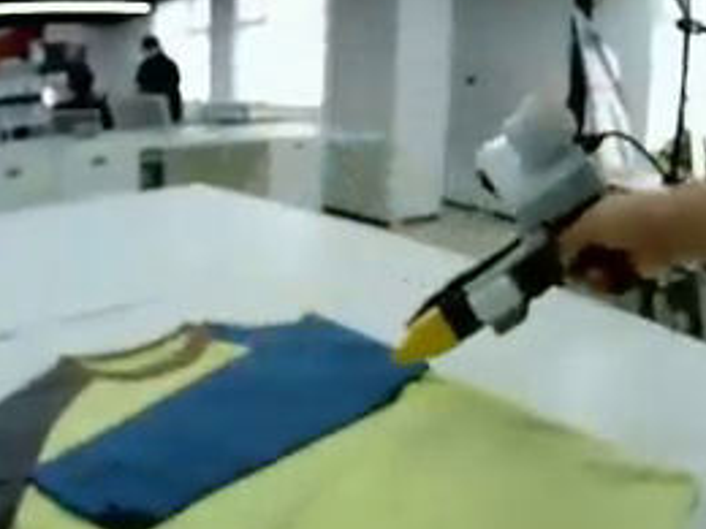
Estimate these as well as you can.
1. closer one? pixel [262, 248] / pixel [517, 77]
pixel [262, 248]
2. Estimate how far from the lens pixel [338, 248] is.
roughly 83.3 centimetres
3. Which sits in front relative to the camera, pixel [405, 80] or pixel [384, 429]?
pixel [384, 429]
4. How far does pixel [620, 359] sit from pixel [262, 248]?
roughly 49.7 centimetres
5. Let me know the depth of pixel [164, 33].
roughly 637.3 centimetres
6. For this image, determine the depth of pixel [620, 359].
roughly 54.1 centimetres
